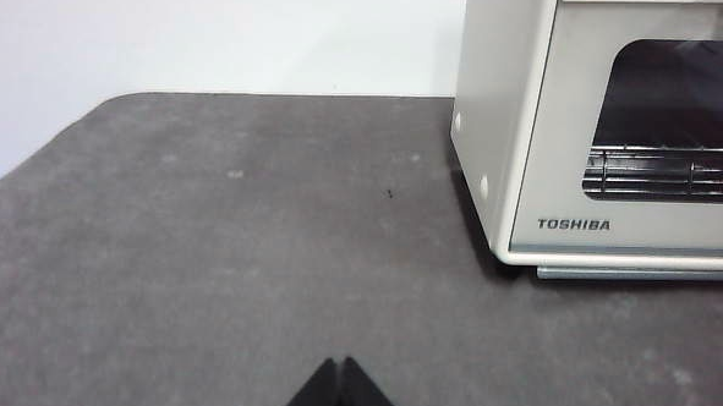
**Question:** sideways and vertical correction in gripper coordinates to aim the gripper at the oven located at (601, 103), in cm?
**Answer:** right by 13.3 centimeters, up by 3.6 centimeters

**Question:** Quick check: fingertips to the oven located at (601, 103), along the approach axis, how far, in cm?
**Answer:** 18.9 centimeters

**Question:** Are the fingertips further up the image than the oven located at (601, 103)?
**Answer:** no

